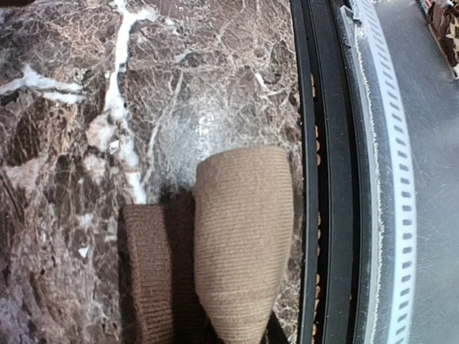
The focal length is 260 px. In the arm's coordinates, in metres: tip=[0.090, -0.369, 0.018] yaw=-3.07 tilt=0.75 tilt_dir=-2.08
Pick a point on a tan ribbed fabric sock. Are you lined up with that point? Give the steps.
Tan ribbed fabric sock: pixel (244, 185)
Where the gripper would land if lowered vertically: (231, 310)
Gap right in the picture ≈ -0.010 m (as if seen from straight overhead; perspective puts the point's pixel right of the landing spot)
Gap up in the picture ≈ 0.048 m
Picture right, in the arm's axes = (cos(yaw), sin(yaw)) = (cos(-3.07), sin(-3.07)) = (-0.997, -0.072)
Picture up, in the arm's axes = (-sin(yaw), cos(yaw)) = (0.072, -0.997)
Move = gap right * picture right + gap up * picture up = -0.010 * (-0.997, -0.072) + 0.048 * (0.072, -0.997) = (0.013, -0.047) m
Goal = tip + move = (0.090, -0.369) + (0.013, -0.047) = (0.103, -0.416) m
Distance to move = sqrt(0.013^2 + (-0.047)^2) = 0.049 m
Lined up (within 0.02 m)? 0.049 >= 0.02, so no
